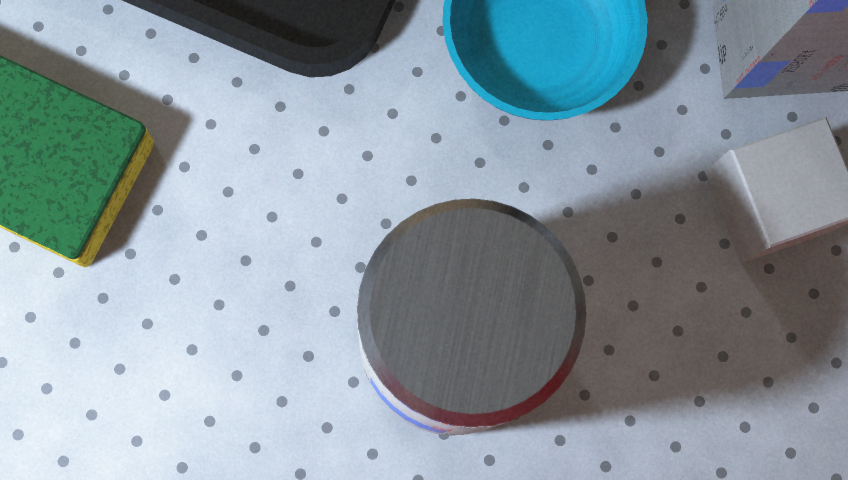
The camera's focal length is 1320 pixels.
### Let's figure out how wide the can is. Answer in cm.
7.4 centimetres

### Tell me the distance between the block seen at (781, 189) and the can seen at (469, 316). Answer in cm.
15.4 centimetres

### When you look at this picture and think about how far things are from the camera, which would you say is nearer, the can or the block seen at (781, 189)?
the can

